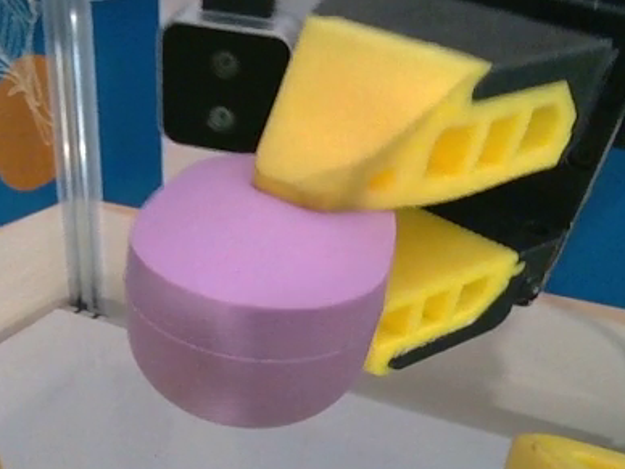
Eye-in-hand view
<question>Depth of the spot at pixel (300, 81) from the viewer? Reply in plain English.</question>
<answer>The estimated depth of the spot at pixel (300, 81) from the camera is 10.7 cm.</answer>
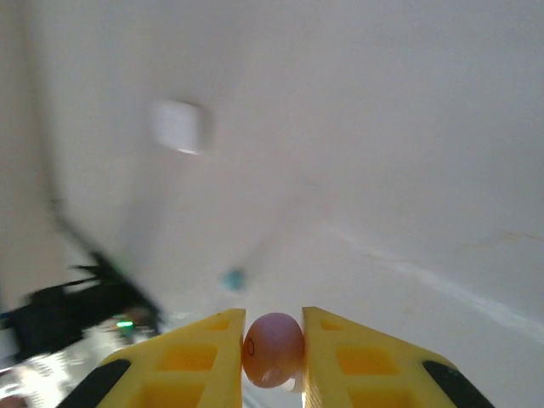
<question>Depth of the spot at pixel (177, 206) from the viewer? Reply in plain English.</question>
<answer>The estimated depth of the spot at pixel (177, 206) from the camera is 36.9 cm.</answer>
